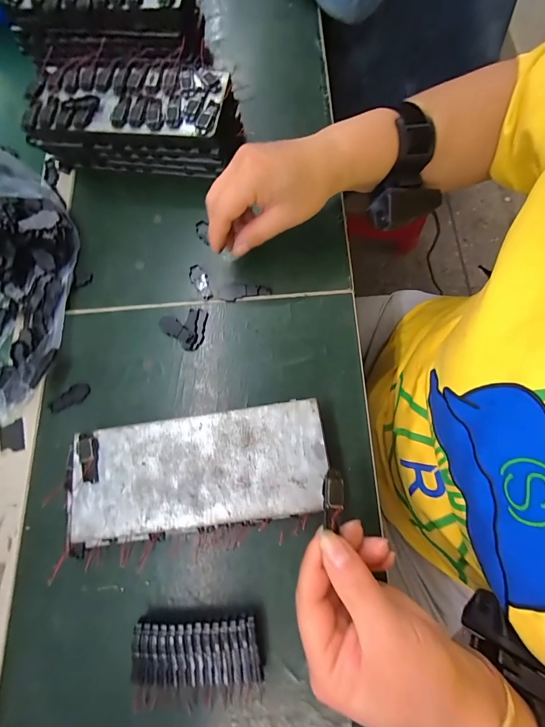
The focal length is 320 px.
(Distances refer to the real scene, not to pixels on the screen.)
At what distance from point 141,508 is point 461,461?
0.791 feet

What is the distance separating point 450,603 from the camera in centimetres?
41.4

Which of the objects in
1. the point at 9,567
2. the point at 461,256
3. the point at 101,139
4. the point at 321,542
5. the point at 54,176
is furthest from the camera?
the point at 461,256

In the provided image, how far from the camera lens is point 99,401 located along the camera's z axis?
29.5 cm

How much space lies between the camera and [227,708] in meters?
0.24

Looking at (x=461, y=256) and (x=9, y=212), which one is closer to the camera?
(x=9, y=212)

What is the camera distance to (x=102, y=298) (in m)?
0.32

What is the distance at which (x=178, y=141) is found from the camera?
0.30 meters

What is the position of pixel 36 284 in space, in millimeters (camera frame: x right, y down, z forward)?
(-235, -79, 319)

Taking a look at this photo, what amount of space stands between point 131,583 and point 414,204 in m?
0.39

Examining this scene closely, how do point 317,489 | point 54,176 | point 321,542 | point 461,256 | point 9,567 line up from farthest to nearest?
point 461,256, point 54,176, point 9,567, point 317,489, point 321,542

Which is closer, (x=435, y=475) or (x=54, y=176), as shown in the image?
(x=435, y=475)

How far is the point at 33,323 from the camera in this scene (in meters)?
0.31

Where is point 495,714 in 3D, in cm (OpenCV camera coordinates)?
(11.8, 18.6, 18.3)

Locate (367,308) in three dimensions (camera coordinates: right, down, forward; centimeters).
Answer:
(15.2, -8.9, 51.9)

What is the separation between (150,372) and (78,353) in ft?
0.26

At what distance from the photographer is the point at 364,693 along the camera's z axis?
6.54 inches

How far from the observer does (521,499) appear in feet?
0.67

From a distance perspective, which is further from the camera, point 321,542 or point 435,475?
point 435,475

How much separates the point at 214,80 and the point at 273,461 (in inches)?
13.71

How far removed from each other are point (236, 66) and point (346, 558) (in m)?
0.53

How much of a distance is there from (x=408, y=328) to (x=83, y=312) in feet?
1.31

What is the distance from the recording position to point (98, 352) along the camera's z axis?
0.31m
